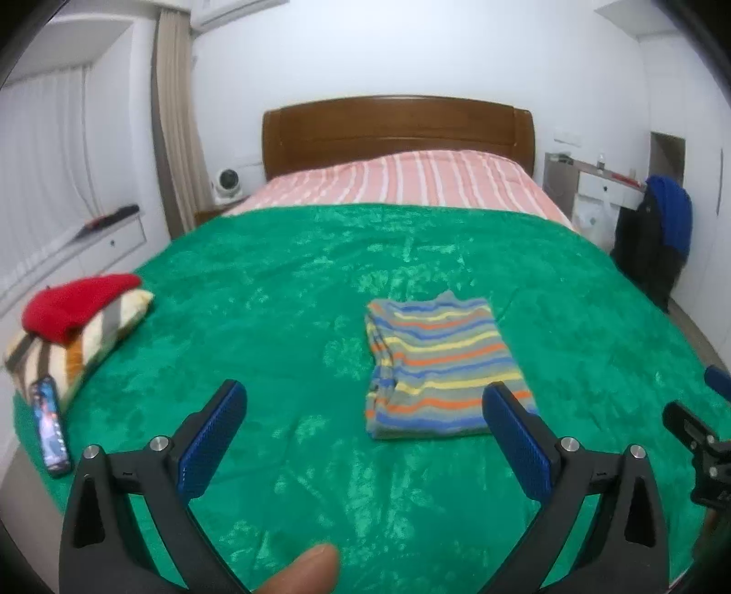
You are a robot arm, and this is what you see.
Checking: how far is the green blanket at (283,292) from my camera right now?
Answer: 1.6 ft
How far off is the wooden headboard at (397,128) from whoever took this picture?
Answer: 4.9 ft
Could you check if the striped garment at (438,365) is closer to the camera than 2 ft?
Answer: Yes
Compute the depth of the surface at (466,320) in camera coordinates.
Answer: 1.3 ft
